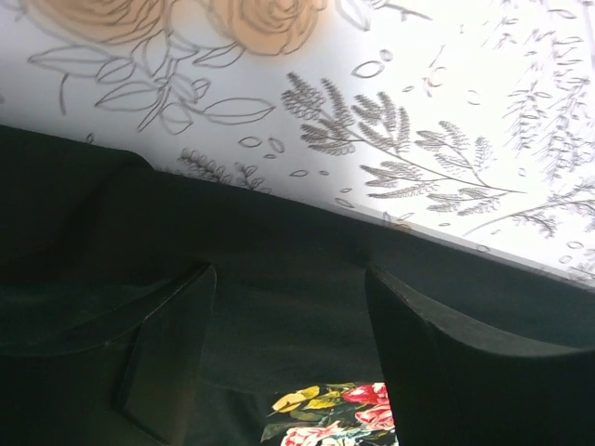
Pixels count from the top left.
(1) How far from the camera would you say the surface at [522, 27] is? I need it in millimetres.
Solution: 106
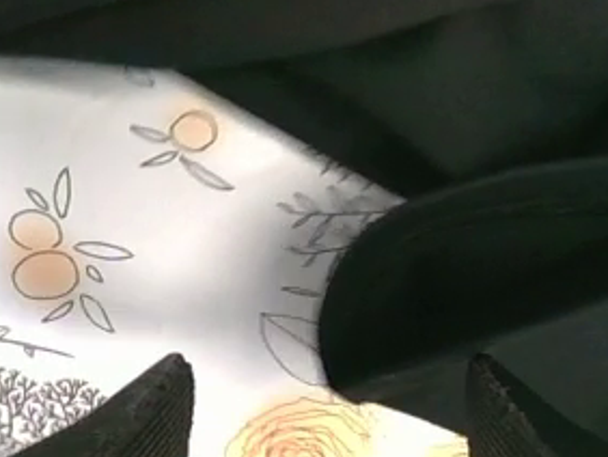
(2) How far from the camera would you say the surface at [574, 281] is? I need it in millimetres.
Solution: 155
